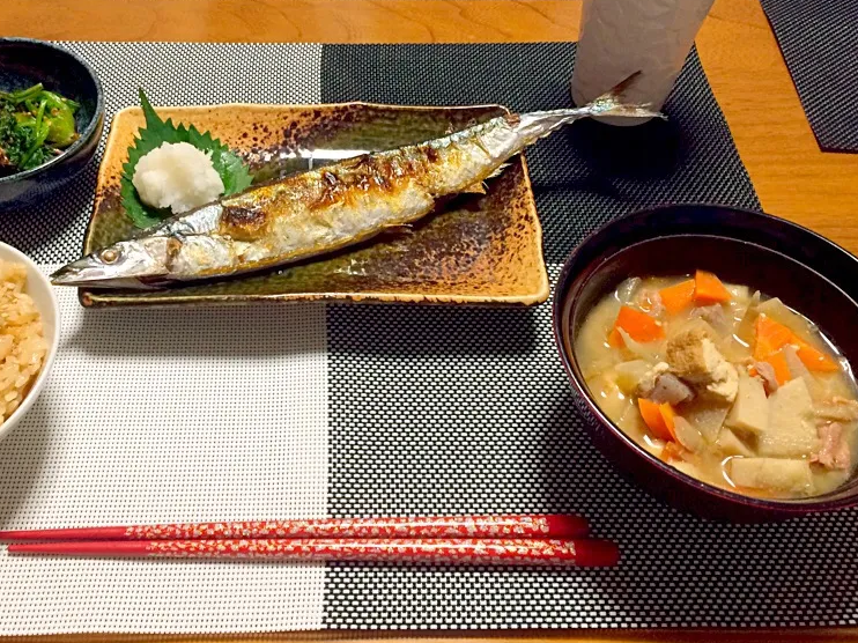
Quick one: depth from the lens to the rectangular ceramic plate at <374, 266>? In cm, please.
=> Approximately 43.4 cm.
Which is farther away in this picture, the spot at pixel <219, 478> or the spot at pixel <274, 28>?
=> The spot at pixel <274, 28>.
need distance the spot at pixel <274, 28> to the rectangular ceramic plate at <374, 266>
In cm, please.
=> Approximately 19.1 cm.
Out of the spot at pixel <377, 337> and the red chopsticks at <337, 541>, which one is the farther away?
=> The spot at pixel <377, 337>.
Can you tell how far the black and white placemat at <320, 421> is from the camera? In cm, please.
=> Approximately 39.9 cm.
